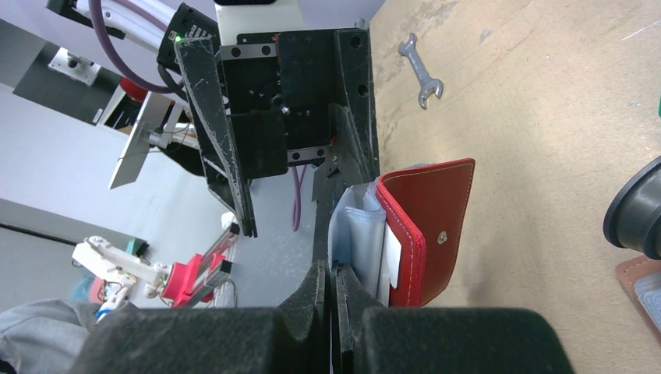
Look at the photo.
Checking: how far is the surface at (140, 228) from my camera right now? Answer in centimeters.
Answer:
275 cm
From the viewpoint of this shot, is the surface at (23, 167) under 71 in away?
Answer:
no
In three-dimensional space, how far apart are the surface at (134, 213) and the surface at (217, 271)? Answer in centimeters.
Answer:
236 cm
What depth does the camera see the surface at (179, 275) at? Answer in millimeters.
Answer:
1051 mm
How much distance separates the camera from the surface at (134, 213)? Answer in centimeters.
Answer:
277 cm
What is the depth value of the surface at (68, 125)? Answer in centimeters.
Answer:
266 cm
